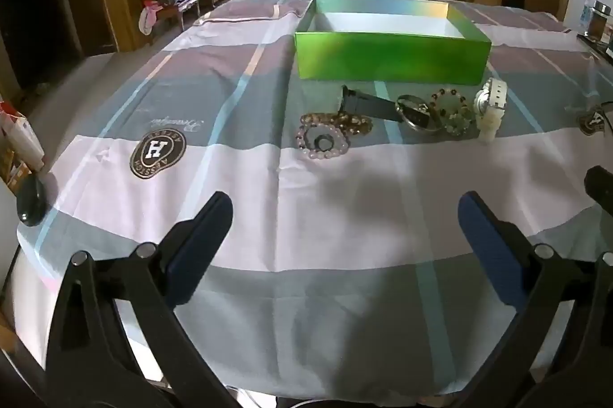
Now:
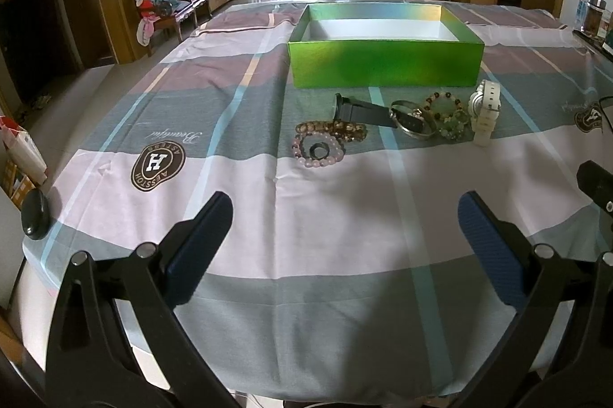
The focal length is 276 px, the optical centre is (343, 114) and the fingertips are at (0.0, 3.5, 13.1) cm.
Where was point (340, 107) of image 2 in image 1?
[346, 99]
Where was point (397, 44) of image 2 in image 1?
[404, 39]
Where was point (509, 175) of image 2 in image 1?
[512, 173]
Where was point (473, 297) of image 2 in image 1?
[475, 294]
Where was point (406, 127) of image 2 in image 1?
[412, 122]
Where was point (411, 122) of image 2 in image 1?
[416, 117]
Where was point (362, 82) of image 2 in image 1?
[368, 76]
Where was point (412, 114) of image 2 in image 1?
[418, 109]
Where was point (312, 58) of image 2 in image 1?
[318, 49]
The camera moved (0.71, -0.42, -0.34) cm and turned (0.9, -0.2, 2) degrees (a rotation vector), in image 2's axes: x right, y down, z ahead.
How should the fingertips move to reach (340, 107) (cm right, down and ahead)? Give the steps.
In image 1: (346, 99)
Lens distortion: small
With the camera's turn undone = (346, 99) rotated by (-0.9, 0.2, -2) degrees = (347, 103)
Shift in x = 347 - 340 = 7 px, too small to triangulate
Depth by eye: about 30.9 cm
Right of the camera = (x - centre x) * depth / focal length = (340 - 343) * 30.9 / 276 = -0.3 cm
Down from the camera = (y - centre y) * depth / focal length = (107 - 114) * 30.9 / 276 = -0.8 cm
Offset = (right, down, depth) - fingertips = (-0.3, -0.8, 30.9) - (0.0, 3.5, 13.1) = (-0.3, -4.3, 17.8) cm
Is that point where the fingertips would close? no
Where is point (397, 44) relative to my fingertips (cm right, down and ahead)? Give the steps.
In image 1: (404, 39)
Lens distortion: small
With the camera's turn undone = (404, 39) rotated by (-0.9, 0.2, -2) degrees = (402, 41)
Shift in x = 402 - 397 = 5 px, too small to triangulate
Depth by eye: about 34.7 cm
Right of the camera: about 7.0 cm
Down from the camera: about -9.1 cm
Offset = (right, down, depth) - fingertips = (7.0, -9.1, 34.7) - (0.0, 3.5, 13.1) = (7.0, -12.6, 21.6) cm
Is that point where the fingertips would close? no
